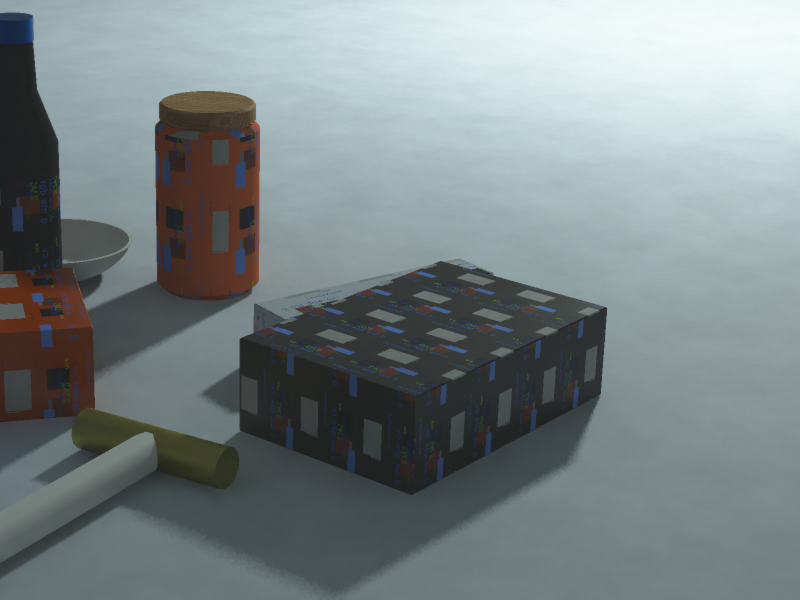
Quick one: depth of the hammer @ (112, 473)? Round it. -> About 4 ft.
how far away is the box @ (421, 373) from the camera in this shot
Round it. -> About 4 ft.
Tell me if the jar @ (207, 195) is nearer to the camera than 8 ft. Reply YES or NO. -> YES.
If I'm looking through this camera, how far away is the spot at (165, 359)? Round it. -> About 4 ft.
In this picture, how far from the camera is the spot at (81, 307)? Round it. -> About 4 ft.
Compared with the spot at (16, 455), is the spot at (283, 207) farther from the camera? Reply YES or NO. -> YES.
What depth does the camera see the spot at (504, 442) at? Round it. -> About 4 ft.
